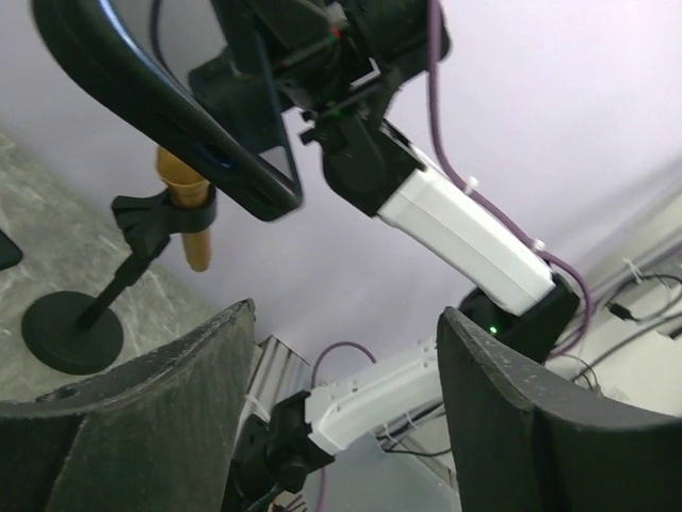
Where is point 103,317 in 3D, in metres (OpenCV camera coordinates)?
(-0.293, 0.076, 0.583)

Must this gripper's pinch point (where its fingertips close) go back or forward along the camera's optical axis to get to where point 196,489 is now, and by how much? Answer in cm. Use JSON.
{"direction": "back", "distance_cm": 4.9}

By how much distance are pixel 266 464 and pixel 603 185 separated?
2.158 ft

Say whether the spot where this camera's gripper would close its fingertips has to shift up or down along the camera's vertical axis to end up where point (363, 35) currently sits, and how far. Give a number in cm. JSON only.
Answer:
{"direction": "up", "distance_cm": 15.6}

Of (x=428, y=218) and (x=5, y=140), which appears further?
(x=5, y=140)

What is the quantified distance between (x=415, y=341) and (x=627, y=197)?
434mm

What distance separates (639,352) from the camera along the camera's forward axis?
97.7 centimetres

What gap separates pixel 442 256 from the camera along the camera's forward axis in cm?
38.3

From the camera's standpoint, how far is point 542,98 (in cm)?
67.0

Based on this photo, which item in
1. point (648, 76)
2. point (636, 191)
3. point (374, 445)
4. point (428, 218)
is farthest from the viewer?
point (374, 445)

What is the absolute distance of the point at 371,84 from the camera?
31.3 cm

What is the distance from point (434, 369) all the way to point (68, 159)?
639 millimetres

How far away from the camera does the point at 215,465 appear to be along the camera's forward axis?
0.370 ft

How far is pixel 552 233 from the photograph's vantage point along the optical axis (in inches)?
30.09

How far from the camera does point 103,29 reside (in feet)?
0.250

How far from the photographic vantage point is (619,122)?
0.689 m

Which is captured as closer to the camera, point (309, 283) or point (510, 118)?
point (510, 118)

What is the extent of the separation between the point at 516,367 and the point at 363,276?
68.7 centimetres

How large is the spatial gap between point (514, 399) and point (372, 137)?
265 millimetres

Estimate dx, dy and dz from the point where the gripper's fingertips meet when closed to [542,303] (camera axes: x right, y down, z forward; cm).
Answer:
(18.1, 2.5, 25.7)

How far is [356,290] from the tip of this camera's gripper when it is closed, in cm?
64.5

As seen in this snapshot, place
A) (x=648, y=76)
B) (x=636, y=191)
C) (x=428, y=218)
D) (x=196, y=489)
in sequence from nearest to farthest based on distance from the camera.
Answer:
1. (x=196, y=489)
2. (x=428, y=218)
3. (x=648, y=76)
4. (x=636, y=191)

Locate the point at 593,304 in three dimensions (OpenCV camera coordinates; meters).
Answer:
(0.410, 0.079, 0.722)

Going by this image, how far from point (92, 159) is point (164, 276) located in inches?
8.32

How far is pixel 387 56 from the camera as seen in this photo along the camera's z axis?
0.980 ft

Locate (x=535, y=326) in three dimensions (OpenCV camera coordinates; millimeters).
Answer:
(178, 65, 411)
